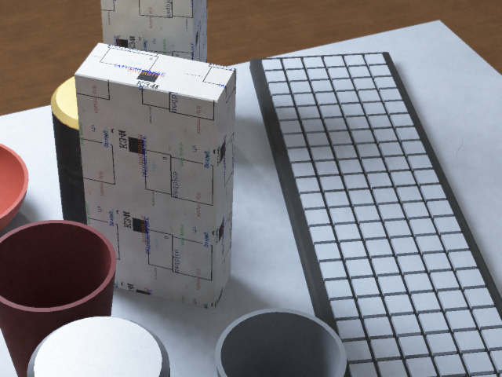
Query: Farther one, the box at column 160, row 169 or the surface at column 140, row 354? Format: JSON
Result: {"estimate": "box at column 160, row 169"}
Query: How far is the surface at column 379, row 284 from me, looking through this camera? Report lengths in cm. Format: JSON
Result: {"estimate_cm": 73.8}
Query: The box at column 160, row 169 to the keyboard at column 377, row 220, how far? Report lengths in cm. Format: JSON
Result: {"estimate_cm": 19.8}
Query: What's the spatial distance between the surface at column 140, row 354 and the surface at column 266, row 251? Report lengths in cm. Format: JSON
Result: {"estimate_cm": 24.0}
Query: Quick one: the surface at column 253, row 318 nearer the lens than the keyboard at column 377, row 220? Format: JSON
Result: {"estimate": true}
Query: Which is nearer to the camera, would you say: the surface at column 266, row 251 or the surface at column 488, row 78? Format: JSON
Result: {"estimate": "surface at column 266, row 251"}
